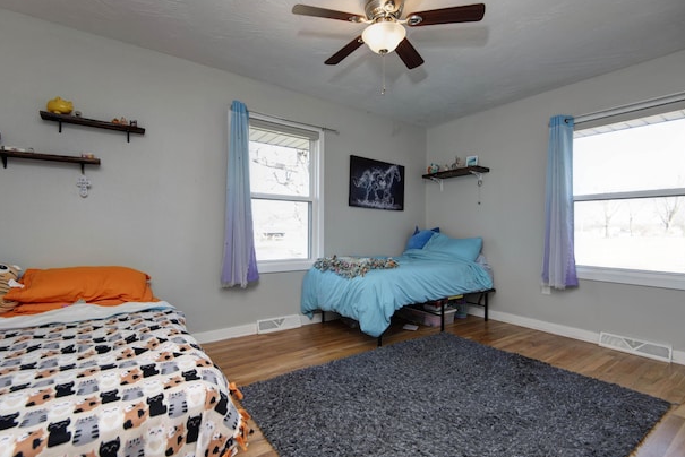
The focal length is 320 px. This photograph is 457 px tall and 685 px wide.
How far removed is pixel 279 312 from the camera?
344 cm

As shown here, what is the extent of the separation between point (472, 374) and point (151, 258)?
108 inches

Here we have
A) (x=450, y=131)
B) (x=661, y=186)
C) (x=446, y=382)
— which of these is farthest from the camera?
(x=450, y=131)

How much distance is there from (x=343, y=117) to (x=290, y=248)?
1714 mm

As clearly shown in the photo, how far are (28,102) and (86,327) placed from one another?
1.75 metres

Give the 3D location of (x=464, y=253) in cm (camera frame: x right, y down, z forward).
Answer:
(144, 30, 381)

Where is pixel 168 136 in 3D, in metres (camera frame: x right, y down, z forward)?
(-1.55, -0.82, 2.84)

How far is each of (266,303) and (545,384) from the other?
248cm

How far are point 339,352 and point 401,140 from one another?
2959mm

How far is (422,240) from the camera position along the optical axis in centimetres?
427

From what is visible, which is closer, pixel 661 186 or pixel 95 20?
pixel 95 20

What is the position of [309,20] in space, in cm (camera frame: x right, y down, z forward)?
(-24, -149, 230)

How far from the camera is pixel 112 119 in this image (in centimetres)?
258

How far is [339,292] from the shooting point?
3.03 meters

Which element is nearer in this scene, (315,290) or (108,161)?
(108,161)

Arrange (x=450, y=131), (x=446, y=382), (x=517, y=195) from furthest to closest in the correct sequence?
(x=450, y=131) > (x=517, y=195) > (x=446, y=382)

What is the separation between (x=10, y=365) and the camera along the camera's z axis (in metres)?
1.33

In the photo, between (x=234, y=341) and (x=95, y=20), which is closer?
(x=95, y=20)

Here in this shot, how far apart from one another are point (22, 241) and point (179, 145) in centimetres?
132

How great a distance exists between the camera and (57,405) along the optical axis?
3.45 feet

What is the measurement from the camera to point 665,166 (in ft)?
9.22

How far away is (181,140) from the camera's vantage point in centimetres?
290

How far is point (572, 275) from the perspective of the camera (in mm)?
3189
